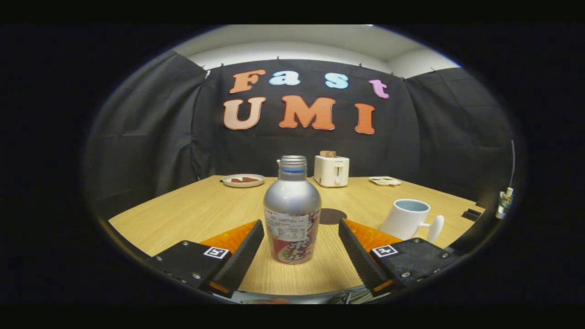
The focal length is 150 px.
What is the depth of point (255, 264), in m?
0.17
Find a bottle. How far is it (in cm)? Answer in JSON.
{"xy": [292, 211], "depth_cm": 14.8}
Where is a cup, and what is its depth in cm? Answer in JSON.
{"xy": [408, 219], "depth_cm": 15.9}
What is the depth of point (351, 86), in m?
0.74
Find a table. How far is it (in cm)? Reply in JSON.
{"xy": [192, 212], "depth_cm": 30.2}
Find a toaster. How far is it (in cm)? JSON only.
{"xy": [331, 170], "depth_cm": 60.3}
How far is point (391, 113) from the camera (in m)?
0.76
